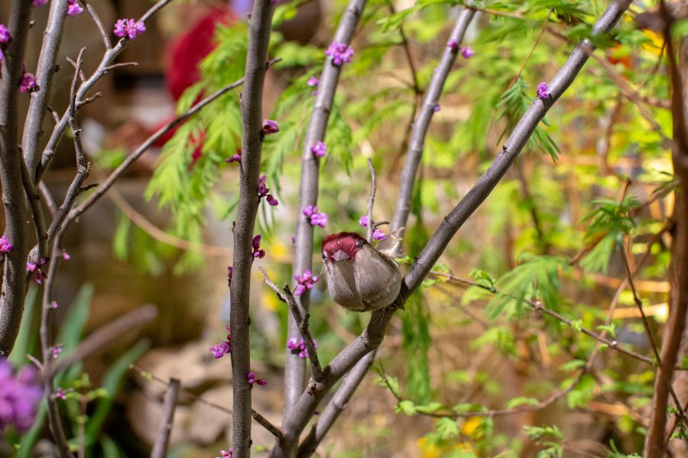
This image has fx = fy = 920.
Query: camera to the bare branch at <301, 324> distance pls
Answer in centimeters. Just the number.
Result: 68.7
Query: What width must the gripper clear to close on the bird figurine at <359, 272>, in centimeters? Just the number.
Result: 6.9
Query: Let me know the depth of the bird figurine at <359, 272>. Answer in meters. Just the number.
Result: 0.674
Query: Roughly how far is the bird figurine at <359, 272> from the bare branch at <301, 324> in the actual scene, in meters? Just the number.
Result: 0.059
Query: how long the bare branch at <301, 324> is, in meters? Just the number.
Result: 0.097
